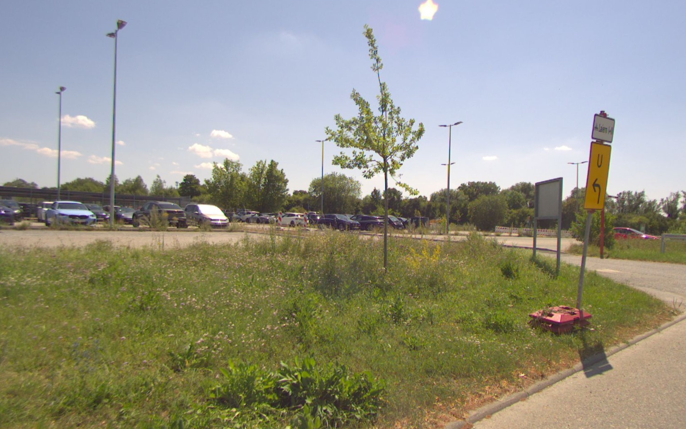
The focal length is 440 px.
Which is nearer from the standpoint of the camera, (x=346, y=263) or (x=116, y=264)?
(x=116, y=264)

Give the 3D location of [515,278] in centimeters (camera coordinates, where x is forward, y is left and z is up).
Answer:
(798, -314, -112)

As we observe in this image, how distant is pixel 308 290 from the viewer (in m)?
6.42

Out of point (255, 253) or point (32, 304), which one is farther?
point (255, 253)

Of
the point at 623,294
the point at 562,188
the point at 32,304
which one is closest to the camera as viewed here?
the point at 32,304

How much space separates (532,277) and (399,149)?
13.7ft

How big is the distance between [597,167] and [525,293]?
8.43 ft

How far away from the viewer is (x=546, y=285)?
8902mm

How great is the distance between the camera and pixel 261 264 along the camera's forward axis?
829 cm

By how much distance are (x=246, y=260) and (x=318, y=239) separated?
2.10 metres

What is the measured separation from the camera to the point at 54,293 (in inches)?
217

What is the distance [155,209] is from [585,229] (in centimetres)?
2308

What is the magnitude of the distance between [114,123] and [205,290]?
812 inches

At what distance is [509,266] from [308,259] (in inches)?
173

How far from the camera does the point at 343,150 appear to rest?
30.4ft

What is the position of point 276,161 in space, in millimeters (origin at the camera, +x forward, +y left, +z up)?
(65090, 9846, 7541)

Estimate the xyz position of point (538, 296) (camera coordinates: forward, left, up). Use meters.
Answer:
(7.96, -3.54, -1.44)

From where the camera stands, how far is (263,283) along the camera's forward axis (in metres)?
7.28

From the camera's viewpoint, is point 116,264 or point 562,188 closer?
point 116,264

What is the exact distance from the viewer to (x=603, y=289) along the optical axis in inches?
351

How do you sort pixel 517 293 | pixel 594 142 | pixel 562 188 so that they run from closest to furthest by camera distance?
pixel 594 142
pixel 517 293
pixel 562 188

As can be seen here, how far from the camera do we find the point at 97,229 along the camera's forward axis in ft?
71.4

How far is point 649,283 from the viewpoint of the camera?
11.5m
